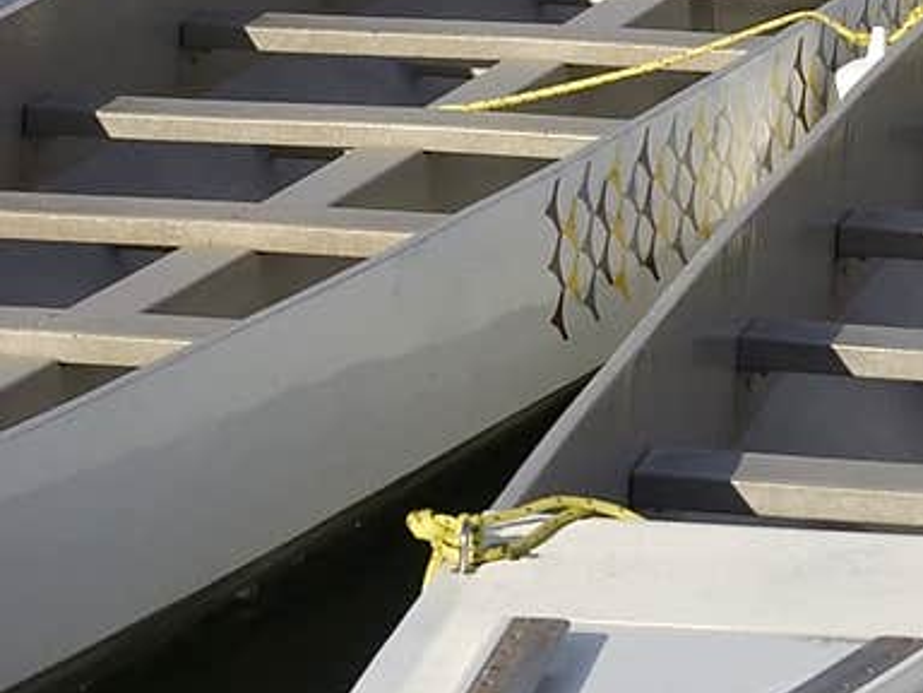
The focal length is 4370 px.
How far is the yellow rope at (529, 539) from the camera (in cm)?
703.1
